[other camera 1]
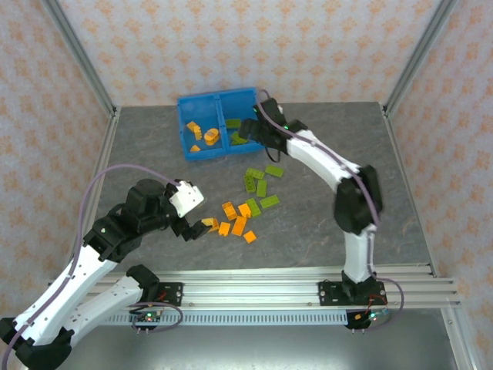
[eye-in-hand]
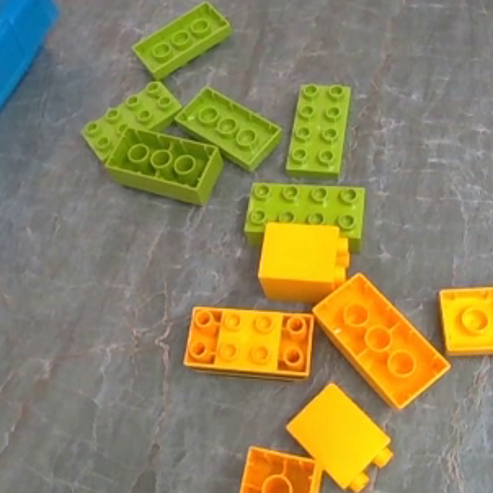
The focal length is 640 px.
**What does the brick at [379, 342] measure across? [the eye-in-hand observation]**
roughly 3.5 centimeters

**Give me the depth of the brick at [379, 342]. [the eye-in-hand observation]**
roughly 31.4 centimeters

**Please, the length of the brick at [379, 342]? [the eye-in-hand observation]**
roughly 6.5 centimeters

